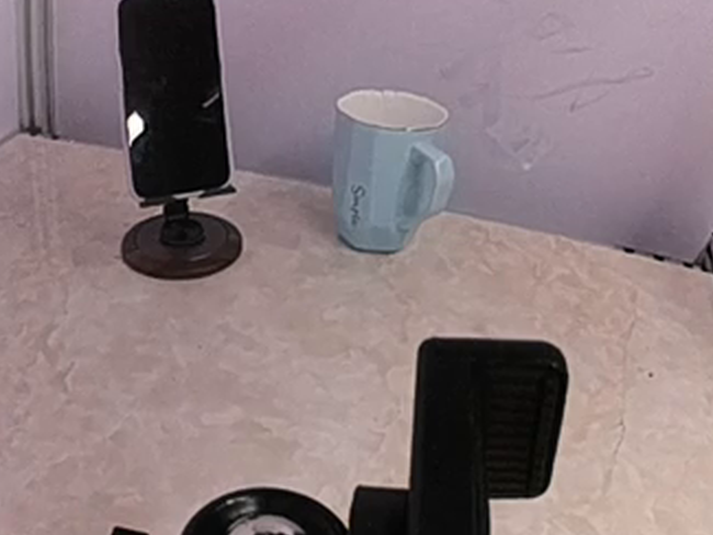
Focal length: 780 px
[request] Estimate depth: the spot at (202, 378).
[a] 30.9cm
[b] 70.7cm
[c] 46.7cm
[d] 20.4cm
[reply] c
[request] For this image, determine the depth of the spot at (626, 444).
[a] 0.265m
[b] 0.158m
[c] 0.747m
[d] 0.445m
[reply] d
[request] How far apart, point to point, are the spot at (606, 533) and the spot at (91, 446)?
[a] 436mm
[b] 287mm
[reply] b
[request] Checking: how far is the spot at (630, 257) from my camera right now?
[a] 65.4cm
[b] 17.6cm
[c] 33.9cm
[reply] a
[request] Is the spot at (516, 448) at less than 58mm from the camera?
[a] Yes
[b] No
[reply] b
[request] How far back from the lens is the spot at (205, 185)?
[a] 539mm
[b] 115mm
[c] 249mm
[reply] a
